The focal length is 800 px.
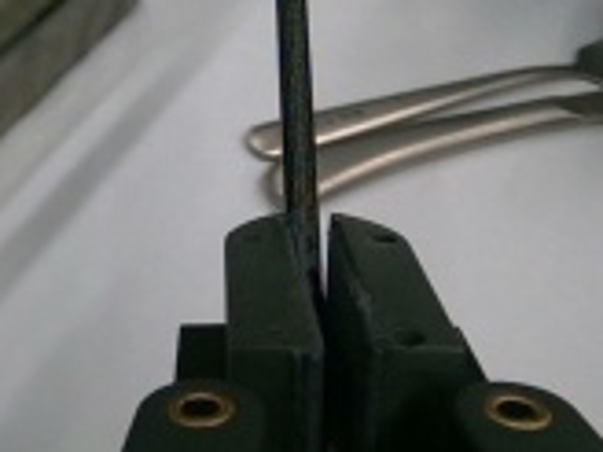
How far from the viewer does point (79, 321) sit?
0.634ft

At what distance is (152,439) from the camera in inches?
2.64

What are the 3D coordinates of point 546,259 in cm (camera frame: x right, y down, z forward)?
(7.0, 1.0, 23.8)

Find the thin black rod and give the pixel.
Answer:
[288, 12]

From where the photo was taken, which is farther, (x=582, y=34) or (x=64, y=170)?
(x=582, y=34)

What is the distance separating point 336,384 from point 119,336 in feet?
0.377

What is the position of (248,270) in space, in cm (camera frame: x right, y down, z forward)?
(-0.6, 0.5, 9.4)

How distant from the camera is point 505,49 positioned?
29.1cm

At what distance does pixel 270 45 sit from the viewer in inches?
10.50

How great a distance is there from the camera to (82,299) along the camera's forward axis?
0.647 feet

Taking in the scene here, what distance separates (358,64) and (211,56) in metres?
0.050

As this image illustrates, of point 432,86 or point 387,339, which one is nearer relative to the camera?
point 387,339

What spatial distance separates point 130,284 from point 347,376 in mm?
127

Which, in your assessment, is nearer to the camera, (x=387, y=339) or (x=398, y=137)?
(x=387, y=339)

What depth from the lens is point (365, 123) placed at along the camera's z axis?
0.250 metres

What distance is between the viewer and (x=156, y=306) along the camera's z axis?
201 mm

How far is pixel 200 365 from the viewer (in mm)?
83
